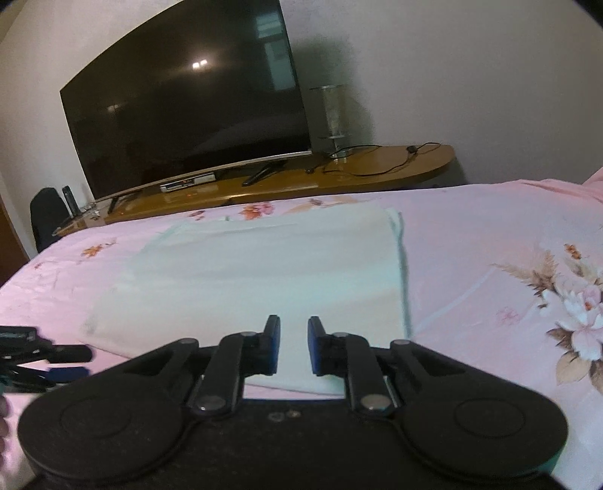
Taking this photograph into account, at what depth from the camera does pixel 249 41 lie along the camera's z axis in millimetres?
675

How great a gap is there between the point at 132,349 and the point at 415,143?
43.57 inches

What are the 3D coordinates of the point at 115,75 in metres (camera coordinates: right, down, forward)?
(-0.746, -0.746, 0.776)

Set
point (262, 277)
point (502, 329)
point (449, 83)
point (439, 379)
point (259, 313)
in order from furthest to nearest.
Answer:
point (449, 83)
point (262, 277)
point (259, 313)
point (502, 329)
point (439, 379)

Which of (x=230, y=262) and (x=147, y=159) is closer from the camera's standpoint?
(x=230, y=262)

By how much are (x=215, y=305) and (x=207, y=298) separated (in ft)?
0.053

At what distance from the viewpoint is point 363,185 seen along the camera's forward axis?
71.9 centimetres

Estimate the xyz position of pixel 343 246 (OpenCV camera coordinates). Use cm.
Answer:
(5.1, -1.1, 30.0)

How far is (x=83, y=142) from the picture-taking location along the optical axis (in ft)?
3.202

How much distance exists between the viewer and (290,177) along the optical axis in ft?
2.828

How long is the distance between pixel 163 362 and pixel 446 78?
1157mm

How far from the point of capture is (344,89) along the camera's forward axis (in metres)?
0.856

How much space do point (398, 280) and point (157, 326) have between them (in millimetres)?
237

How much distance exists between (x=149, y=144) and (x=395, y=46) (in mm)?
1026

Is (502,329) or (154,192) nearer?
(502,329)

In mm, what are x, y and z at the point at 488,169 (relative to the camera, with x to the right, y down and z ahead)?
(796, -359, 910)

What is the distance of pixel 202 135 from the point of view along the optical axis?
0.893m

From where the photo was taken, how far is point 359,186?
72.2cm

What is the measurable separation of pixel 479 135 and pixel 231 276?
109.0 cm

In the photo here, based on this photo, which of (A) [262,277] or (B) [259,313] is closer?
(B) [259,313]

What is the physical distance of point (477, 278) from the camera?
0.227 meters

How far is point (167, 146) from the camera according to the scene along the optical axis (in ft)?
3.074

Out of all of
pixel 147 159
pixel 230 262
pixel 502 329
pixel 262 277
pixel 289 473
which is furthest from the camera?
pixel 147 159
